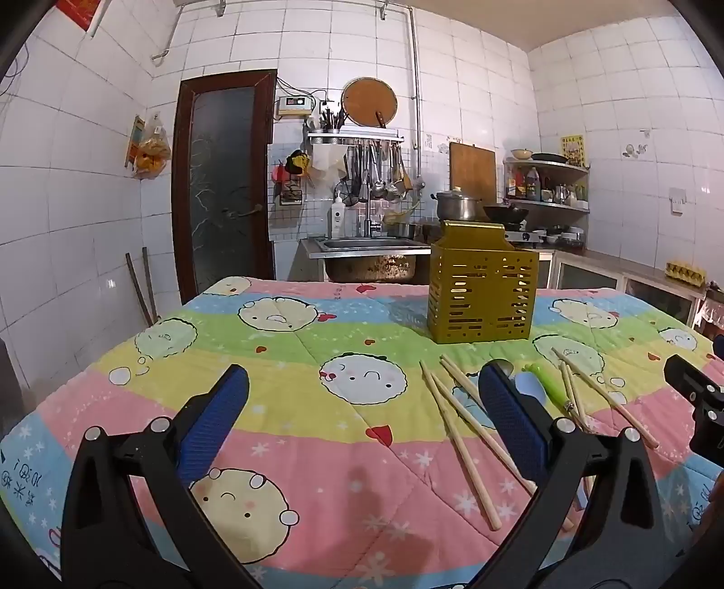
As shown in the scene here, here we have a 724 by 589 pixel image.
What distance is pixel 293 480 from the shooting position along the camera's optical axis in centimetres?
16.0

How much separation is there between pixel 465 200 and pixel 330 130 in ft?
2.878

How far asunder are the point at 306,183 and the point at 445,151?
987mm

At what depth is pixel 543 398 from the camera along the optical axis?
221 mm

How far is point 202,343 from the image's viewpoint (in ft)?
1.088

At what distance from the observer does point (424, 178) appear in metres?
1.745

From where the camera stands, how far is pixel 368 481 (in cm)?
16.3

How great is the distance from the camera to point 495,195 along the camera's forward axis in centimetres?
190.4

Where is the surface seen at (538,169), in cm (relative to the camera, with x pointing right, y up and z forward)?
(140.8, 94.5, 175.6)

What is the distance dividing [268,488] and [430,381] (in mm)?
194

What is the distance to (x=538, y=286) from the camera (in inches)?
60.79

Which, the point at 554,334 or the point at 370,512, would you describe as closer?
the point at 370,512

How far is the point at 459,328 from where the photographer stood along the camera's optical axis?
365mm

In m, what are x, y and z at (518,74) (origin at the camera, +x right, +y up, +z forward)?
(1.459, 1.991, 1.716)

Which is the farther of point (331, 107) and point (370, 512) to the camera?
point (331, 107)

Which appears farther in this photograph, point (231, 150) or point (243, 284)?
point (231, 150)

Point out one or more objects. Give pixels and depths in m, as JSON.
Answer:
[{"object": "quilt", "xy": [316, 407], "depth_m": 0.242}]

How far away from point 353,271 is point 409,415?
3.488ft
